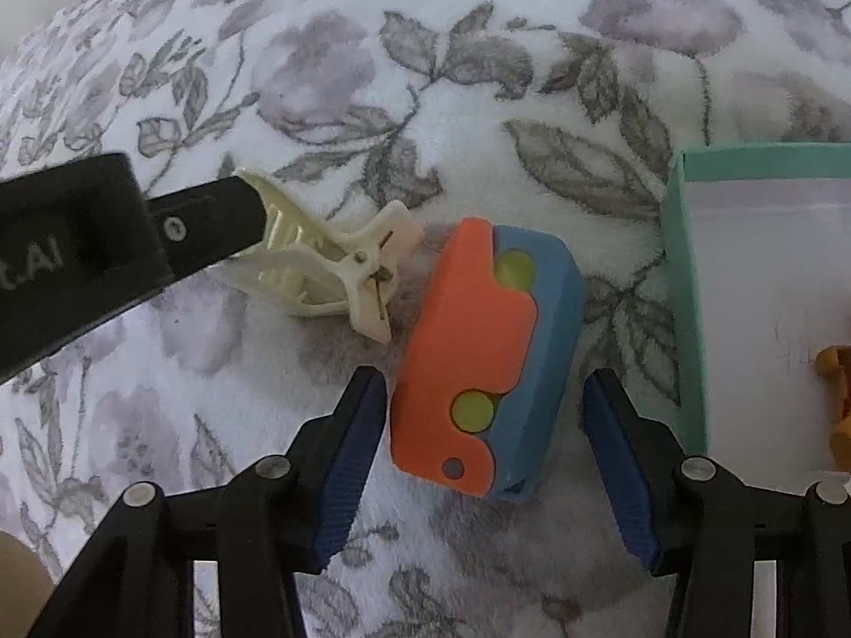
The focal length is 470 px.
the block toy @ (484, 365) real width:
43 mm
the block toy @ (484, 365) overall length:
70 mm
closer one (the block toy @ (484, 365), the blanket @ (511, 34)):
The block toy
